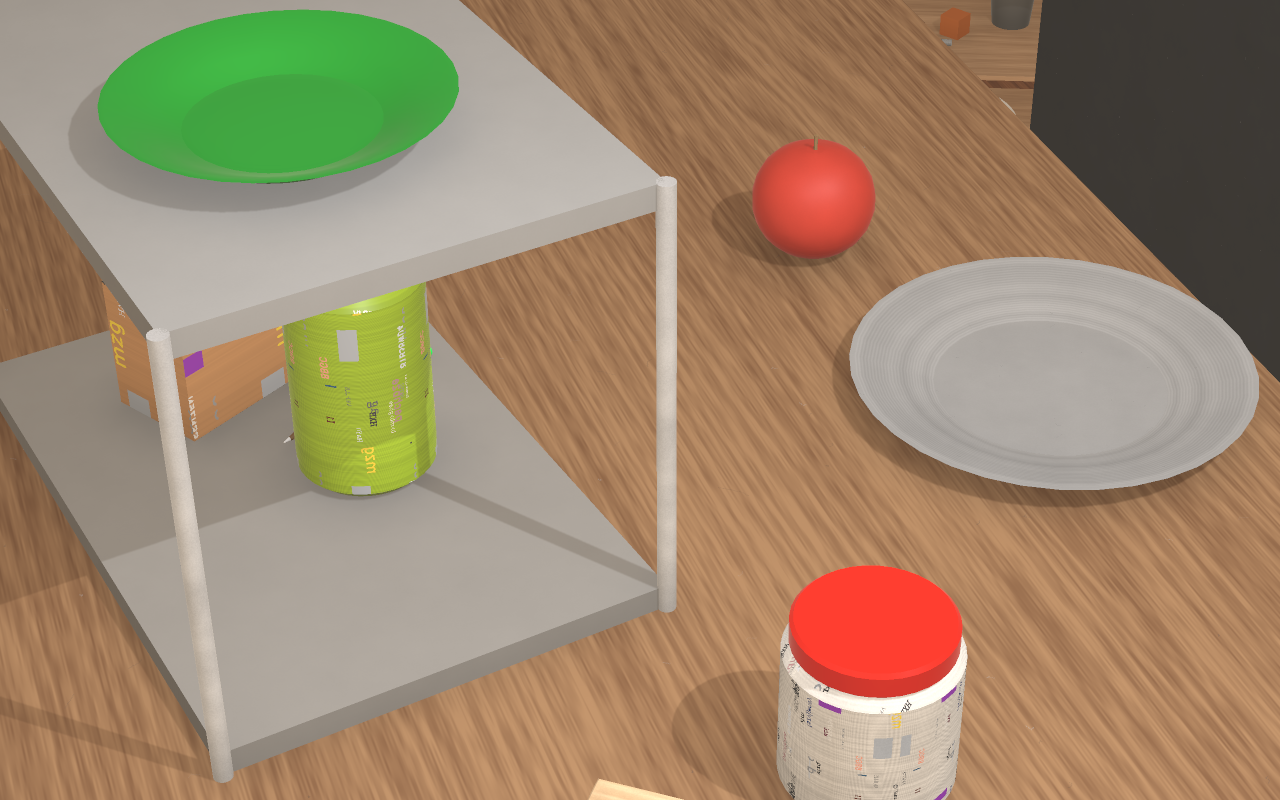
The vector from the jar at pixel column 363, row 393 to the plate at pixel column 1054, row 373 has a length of 1.4 feet.
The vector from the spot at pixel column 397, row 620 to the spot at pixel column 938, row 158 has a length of 2.0 feet.
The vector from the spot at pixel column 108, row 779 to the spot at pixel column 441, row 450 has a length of 1.0 feet.
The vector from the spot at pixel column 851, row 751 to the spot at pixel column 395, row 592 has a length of 0.9 feet.
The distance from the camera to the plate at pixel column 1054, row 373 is 4.8 feet.
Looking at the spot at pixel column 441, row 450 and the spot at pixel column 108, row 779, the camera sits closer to the spot at pixel column 108, row 779.
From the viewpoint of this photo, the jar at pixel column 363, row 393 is 4.3 feet away.
